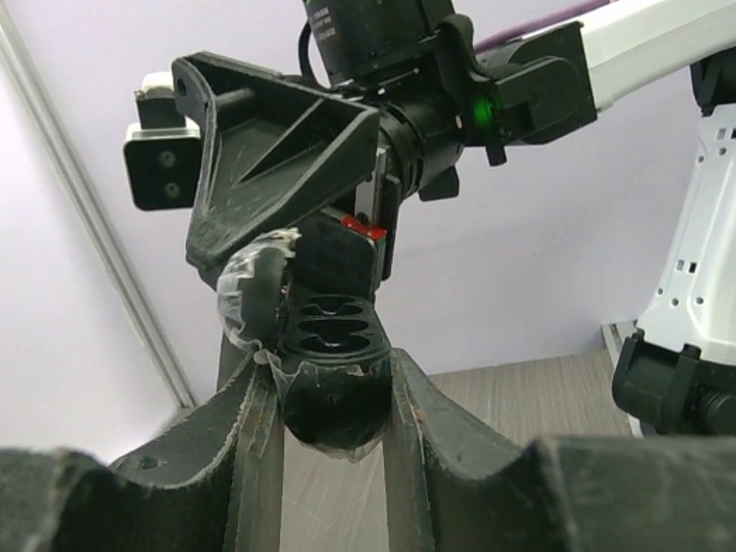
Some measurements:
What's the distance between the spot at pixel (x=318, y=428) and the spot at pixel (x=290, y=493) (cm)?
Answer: I'd say 60.0 cm.
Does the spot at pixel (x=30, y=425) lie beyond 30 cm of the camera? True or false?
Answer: true
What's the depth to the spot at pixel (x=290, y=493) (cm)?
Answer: That's 66.2 cm.
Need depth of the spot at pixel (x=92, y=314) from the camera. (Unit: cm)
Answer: It's roughly 86.2 cm from the lens.
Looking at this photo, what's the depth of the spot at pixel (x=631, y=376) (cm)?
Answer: Somewhere near 45.7 cm.
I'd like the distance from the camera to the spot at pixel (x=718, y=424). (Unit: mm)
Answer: That's 409 mm.
